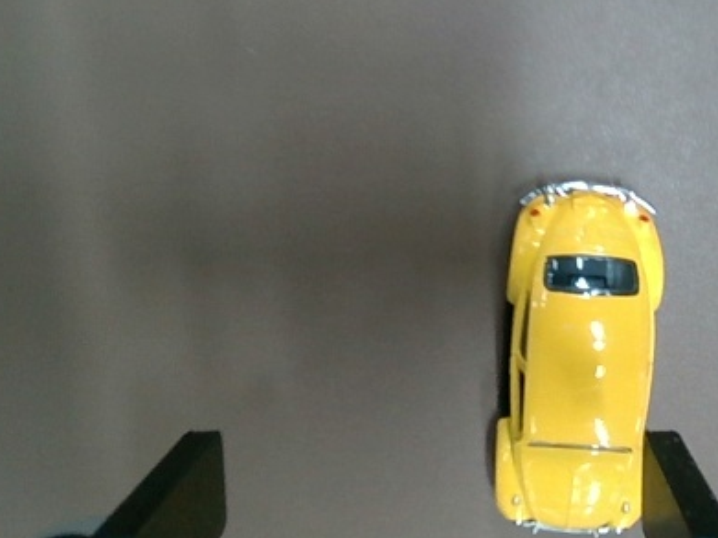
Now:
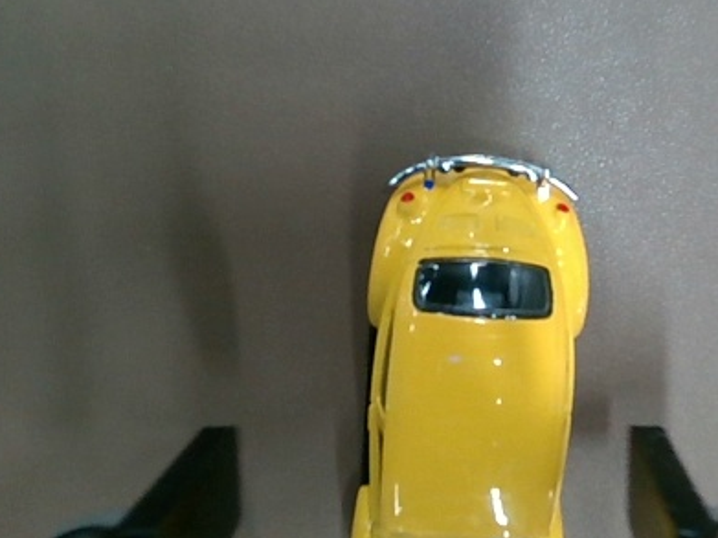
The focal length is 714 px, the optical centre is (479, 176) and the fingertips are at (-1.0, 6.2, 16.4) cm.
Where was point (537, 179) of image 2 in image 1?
[625, 198]
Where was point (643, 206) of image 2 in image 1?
[703, 215]
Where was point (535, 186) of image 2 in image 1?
[624, 203]
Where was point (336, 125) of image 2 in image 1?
[476, 157]
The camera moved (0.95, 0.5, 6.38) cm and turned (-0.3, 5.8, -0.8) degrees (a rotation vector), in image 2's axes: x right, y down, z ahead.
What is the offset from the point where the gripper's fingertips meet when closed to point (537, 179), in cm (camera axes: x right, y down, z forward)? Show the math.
Same point in image 1: (625, 198)
Lens distortion: small
Without the rotation = (625, 198) rotated by (0.3, -5.8, 0.8) degrees = (551, 195)
Parallax in y = 195 − 179 = 16 px
Pixels from centre = 195 − 176 = 19 px
Depth = (focal length × move down − pixels from centre × move ahead) ÷ parallax = (714 × 0.5 − 19 × 6.38) ÷ 16 = (357 − 121.22) ÷ 16 = 235.78 ÷ 16 = 14.7 cm
Right of the camera = (x − centre x) × depth ÷ focal length = (537 − 479) × 14.7 ÷ 714 = 1.2 cm
Down from the camera = (y − centre y) × depth ÷ focal length = (179 − 176) × 14.7 ÷ 714 = 0.1 cm
From the fingertips = (right, down, depth) − fingertips = (1.2, 0.1, 14.7) − (-1.0, 6.2, 16.4) = (2.2, -6.1, -1.7) cm
Between the fingers? no
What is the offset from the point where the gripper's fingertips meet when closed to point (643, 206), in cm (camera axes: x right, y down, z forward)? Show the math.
Same point in image 1: (703, 215)
Lens distortion: small, but there's too little parallax to triangulate reliably
Estimated depth ≈ 16.1 cm
Right of the camera = (x − centre x) × depth ÷ focal length = (643 − 479) × 16.1 ÷ 714 = 3.7 cm
Down from the camera = (y − centre y) × depth ÷ focal length = (206 − 176) × 16.1 ÷ 714 = 0.7 cm
From the fingertips = (right, down, depth) − fingertips = (3.7, 0.7, 16.1) − (-1.0, 6.2, 16.4) = (4.7, -5.5, -0.3) cm
Between the fingers? no
